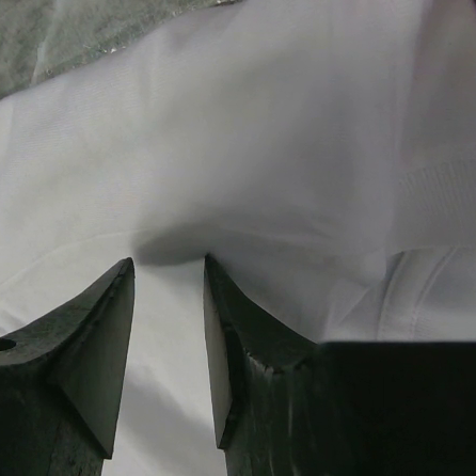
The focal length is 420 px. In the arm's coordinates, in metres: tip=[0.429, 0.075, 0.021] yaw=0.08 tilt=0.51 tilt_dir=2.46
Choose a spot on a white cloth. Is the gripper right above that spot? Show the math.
White cloth: pixel (310, 131)
Going straight down, the gripper lands at: (173, 262)
Offset right in the image ~ 0.041 m
Offset up in the image ~ 0.055 m
Image right, in the arm's axes = (cos(yaw), sin(yaw)) = (cos(0.08), sin(0.08)) = (0.997, 0.080)
Image up, in the arm's axes = (-sin(yaw), cos(yaw)) = (-0.080, 0.997)
Move = offset right * image right + offset up * image up = 0.041 * (0.997, 0.080) + 0.055 * (-0.080, 0.997) = (0.036, 0.058) m
Target = tip + move = (0.429, 0.075) + (0.036, 0.058) = (0.465, 0.133) m
Distance to move = sqrt(0.036**2 + 0.058**2) = 0.068 m
Lined up (within 0.02 m)? 0.068 >= 0.02, so no
